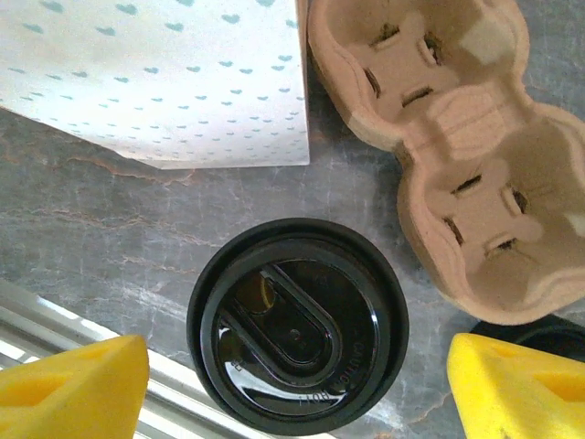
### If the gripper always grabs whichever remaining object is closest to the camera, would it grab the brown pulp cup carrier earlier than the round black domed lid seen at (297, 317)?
no

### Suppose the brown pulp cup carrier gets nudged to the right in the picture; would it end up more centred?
no

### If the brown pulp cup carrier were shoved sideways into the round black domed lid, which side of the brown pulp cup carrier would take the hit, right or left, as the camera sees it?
left

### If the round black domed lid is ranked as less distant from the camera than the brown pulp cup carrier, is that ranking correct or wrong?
correct

